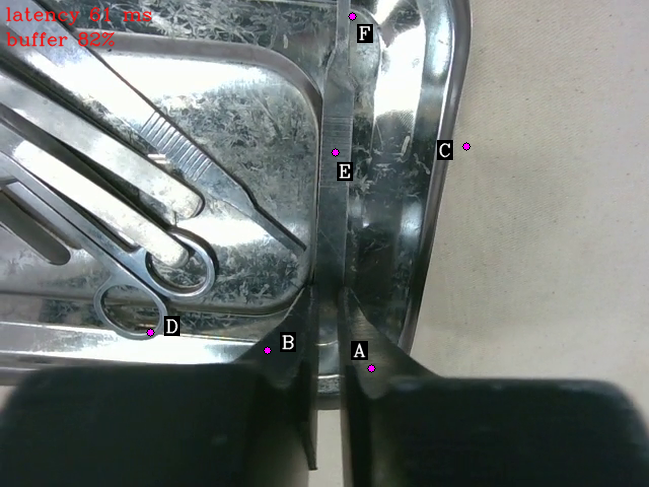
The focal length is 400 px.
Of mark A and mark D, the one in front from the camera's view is mark A.
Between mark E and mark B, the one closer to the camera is mark B.
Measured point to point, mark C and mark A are 3 in apart.
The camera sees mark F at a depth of 4 in.
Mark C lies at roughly 5 in from the camera.
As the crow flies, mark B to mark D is 4 in.
